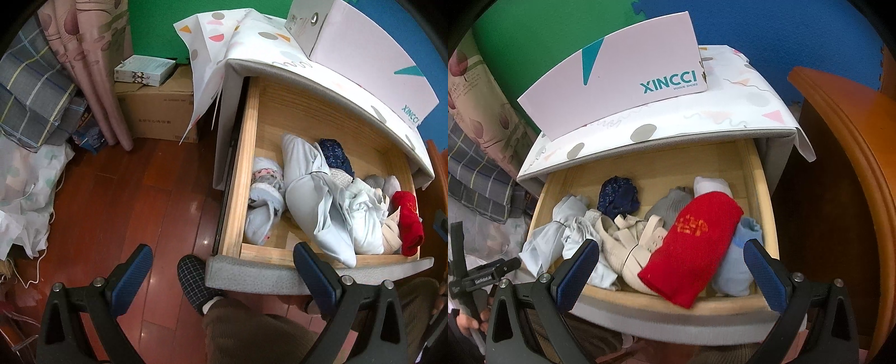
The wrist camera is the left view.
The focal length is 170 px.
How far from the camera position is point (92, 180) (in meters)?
0.540

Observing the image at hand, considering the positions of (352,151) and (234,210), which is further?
(352,151)

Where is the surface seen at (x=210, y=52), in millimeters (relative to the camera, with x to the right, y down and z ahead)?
(-23, -299, 279)

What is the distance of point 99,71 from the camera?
0.783 ft

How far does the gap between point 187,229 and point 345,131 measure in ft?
1.686

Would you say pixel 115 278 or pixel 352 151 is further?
pixel 352 151

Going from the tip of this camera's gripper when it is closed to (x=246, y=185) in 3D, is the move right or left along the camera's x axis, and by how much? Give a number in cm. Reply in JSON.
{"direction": "right", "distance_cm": 2.3}

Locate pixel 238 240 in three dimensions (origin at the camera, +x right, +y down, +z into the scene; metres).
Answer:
(0.015, 0.040, 0.140)

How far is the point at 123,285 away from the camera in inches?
2.50

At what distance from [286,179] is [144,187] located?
49.2 cm

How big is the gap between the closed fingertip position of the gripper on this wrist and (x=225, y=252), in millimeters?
16

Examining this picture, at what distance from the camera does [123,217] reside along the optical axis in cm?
51.1

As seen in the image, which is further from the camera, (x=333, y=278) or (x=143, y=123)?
(x=143, y=123)

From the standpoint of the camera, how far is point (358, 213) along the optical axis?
0.149 metres

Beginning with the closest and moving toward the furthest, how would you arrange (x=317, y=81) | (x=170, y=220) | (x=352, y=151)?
(x=317, y=81) → (x=352, y=151) → (x=170, y=220)

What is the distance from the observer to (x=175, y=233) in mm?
513

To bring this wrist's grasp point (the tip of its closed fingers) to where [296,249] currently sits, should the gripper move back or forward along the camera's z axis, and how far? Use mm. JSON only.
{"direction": "back", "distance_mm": 33}

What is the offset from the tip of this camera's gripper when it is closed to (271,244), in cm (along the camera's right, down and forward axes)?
(6.6, 3.2, 8.1)

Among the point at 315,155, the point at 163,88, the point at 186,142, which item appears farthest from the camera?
the point at 186,142

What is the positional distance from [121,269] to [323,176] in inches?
7.11

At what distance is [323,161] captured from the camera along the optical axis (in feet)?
0.580

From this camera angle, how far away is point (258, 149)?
260 millimetres

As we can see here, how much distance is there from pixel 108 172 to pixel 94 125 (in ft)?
0.632

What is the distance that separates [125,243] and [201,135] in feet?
1.572

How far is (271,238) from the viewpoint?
213 mm

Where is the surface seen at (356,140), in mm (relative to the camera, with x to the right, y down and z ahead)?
(320, -124, 301)

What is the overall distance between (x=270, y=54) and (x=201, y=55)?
0.241 metres
